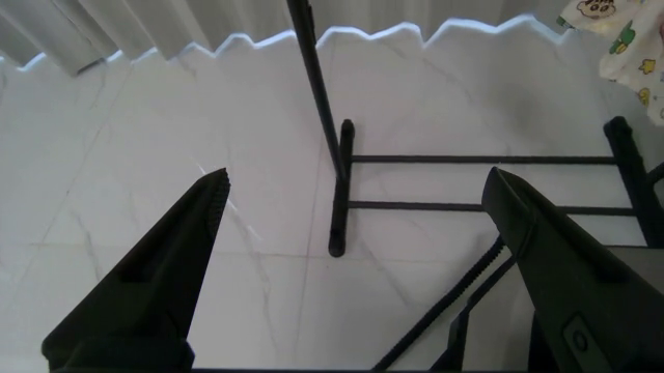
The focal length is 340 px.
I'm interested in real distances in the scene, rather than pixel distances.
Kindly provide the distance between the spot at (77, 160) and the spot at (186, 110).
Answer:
0.39 m
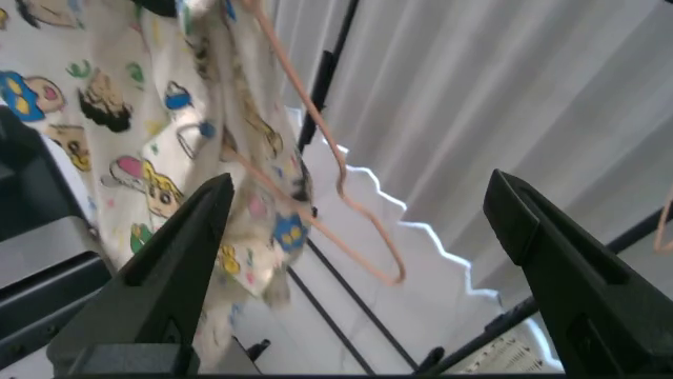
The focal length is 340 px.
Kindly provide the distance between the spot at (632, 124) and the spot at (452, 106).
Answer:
0.54 m
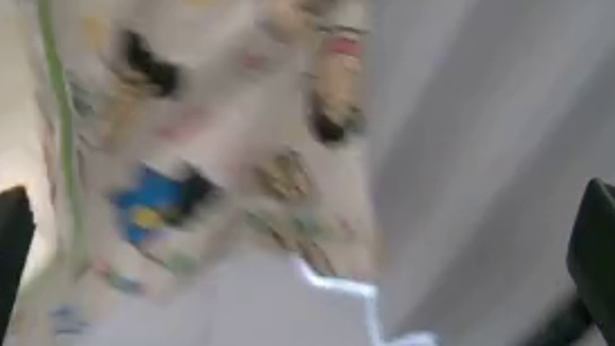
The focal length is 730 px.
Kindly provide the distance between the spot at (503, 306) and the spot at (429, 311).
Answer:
0.14 m
